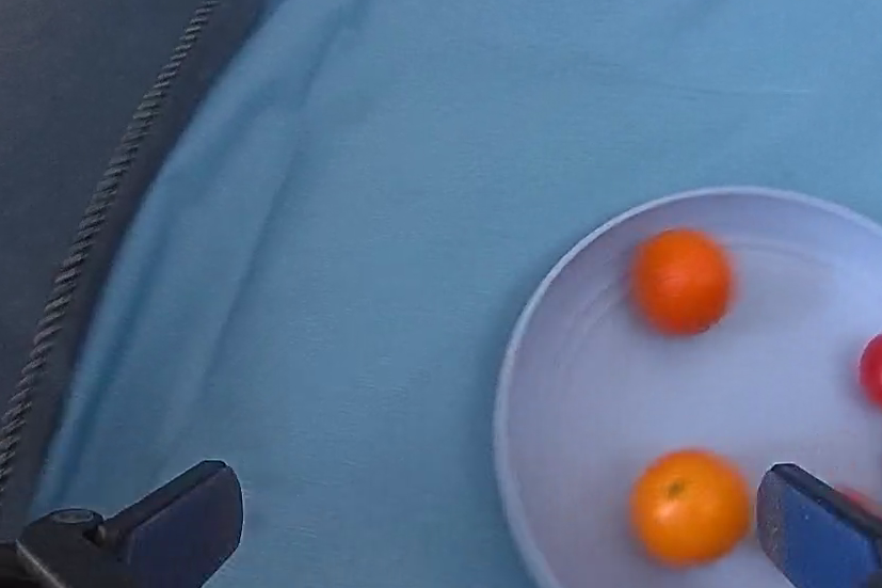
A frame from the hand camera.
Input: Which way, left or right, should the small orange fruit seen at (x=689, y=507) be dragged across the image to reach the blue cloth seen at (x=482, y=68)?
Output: left
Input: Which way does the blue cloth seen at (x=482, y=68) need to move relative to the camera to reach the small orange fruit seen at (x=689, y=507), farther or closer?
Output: closer
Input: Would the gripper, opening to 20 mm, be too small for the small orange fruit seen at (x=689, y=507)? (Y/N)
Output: Y
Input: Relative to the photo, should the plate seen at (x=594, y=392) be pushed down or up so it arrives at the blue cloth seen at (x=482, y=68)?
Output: up
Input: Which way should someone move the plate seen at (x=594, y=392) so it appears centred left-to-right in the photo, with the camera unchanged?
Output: left
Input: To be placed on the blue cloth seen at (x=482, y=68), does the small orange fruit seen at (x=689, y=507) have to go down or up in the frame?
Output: up
